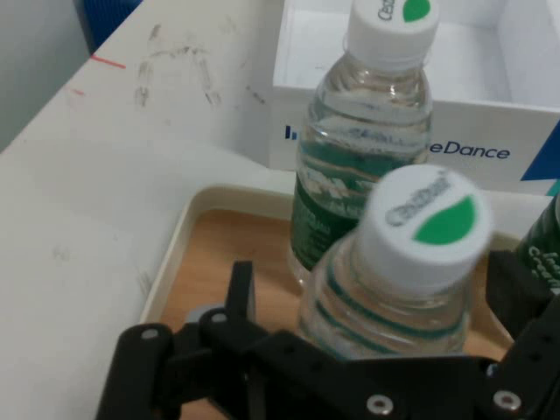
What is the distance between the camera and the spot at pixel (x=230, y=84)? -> 17.3 inches
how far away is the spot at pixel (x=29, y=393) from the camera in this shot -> 11.1 inches
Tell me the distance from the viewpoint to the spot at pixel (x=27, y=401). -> 11.0 inches
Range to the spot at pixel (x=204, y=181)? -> 14.9 inches
